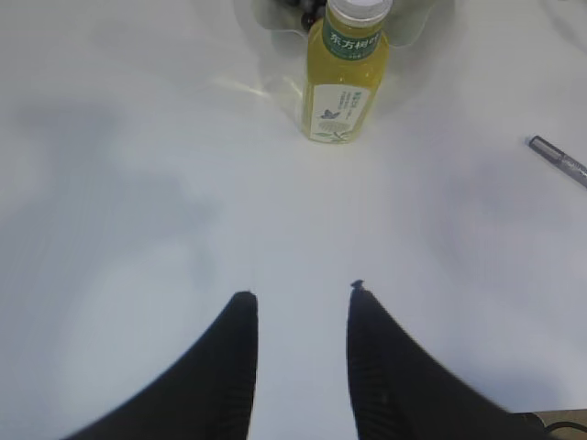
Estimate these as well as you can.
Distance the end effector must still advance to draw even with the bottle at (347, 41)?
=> It's 8.7 inches.
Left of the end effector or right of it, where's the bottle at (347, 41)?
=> Confirmed: right.
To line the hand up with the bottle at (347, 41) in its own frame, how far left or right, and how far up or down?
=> It's 1.3 inches to the right and 2.6 inches up in the gripper's frame.
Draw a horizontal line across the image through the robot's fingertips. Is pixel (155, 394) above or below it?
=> Pixel (155, 394) appears below the robot's fingertips in the image.
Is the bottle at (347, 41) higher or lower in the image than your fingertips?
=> In the image, the bottle at (347, 41) appears higher than the fingertips.
